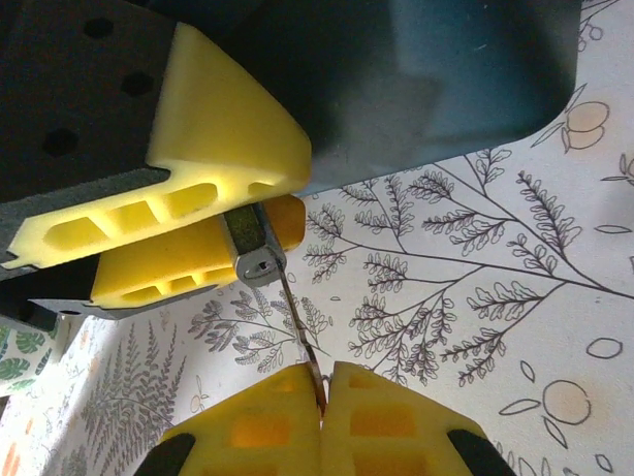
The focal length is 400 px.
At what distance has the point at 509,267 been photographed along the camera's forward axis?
104 millimetres

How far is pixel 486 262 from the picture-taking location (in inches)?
4.28

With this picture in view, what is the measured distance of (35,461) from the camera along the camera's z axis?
1.154 ft

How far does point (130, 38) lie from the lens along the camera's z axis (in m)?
0.070

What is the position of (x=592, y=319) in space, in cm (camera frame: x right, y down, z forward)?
(6.0, 1.8, 8.7)

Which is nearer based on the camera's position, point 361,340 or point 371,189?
point 361,340

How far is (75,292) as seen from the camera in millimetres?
110

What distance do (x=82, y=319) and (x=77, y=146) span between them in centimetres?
40.3

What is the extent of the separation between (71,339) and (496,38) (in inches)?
17.74

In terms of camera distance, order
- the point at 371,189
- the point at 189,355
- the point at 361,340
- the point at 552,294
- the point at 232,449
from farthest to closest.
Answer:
the point at 189,355, the point at 371,189, the point at 361,340, the point at 552,294, the point at 232,449

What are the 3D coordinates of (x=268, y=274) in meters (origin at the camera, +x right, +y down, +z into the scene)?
(-0.013, 0.010, 0.107)

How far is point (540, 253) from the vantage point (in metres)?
0.099

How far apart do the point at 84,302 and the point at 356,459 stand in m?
0.090

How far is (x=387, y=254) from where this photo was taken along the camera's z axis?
136mm

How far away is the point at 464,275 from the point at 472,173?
0.104 ft

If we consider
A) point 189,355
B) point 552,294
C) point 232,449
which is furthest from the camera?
point 189,355

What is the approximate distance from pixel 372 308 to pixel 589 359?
0.062 metres

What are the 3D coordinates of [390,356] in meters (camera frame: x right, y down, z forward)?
(0.022, 0.036, 0.121)

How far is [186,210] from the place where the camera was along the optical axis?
3.27 inches

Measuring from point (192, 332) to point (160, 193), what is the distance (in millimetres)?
161

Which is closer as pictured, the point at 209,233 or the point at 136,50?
the point at 136,50

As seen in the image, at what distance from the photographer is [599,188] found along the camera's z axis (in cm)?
9.4

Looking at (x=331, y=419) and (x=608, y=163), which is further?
(x=608, y=163)
